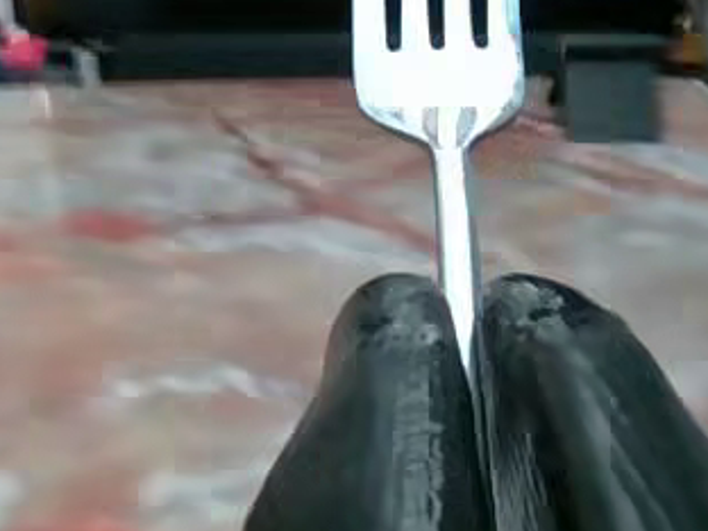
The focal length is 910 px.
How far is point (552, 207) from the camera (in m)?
0.485
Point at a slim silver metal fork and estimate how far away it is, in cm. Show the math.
Pixel: (443, 98)
Edges: (362, 105), (521, 98)
Size in pixels = sqrt((521 - 362)^2 + (105 - 98)^2) = 159 px
Actual size ≈ 2.2 cm
Depth = focal length * actual size / size in pixels = 910 * 2.2 / 159 = 12.6 cm
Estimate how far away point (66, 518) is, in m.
0.270
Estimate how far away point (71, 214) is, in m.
0.498
